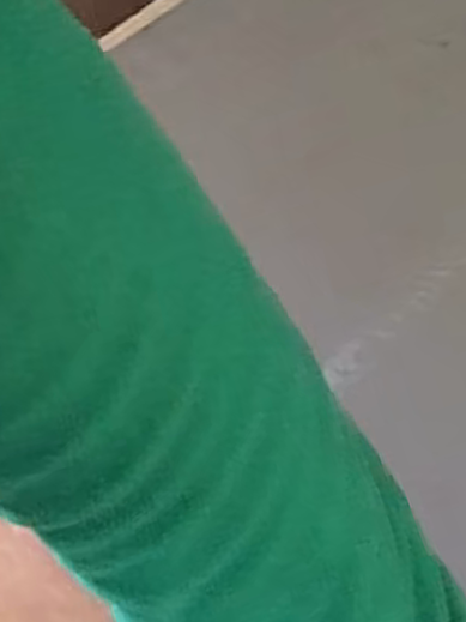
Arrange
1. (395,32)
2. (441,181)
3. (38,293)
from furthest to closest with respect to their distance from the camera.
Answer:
(395,32), (441,181), (38,293)

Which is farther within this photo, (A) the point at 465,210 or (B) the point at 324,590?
(A) the point at 465,210

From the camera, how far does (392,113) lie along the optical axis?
0.554m

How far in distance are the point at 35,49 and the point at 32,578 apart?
31.2cm

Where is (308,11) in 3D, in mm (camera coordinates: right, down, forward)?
(50, -198, 603)

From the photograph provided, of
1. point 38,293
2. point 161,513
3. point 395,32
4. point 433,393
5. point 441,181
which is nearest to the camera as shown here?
point 38,293

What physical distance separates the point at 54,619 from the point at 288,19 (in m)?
0.388

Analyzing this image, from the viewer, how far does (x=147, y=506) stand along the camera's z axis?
0.660ft

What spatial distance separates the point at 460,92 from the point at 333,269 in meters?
0.150

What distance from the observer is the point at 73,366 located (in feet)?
0.602

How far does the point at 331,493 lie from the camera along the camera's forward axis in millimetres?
219

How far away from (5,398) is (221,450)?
0.046m

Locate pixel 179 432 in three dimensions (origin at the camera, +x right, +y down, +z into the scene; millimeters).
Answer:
(-11, 25, 195)

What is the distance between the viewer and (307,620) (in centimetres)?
21.9

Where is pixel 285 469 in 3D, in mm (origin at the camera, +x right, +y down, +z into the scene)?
(12, 35, 208)

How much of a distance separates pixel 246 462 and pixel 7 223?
7.3 cm

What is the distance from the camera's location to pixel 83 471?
7.74 inches

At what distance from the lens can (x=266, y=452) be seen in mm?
205

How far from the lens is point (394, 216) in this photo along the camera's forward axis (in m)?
0.518

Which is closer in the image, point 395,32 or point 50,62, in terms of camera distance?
point 50,62

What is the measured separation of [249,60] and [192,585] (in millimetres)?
431

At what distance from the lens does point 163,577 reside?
0.699 ft

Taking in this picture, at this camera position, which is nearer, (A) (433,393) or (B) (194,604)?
(B) (194,604)
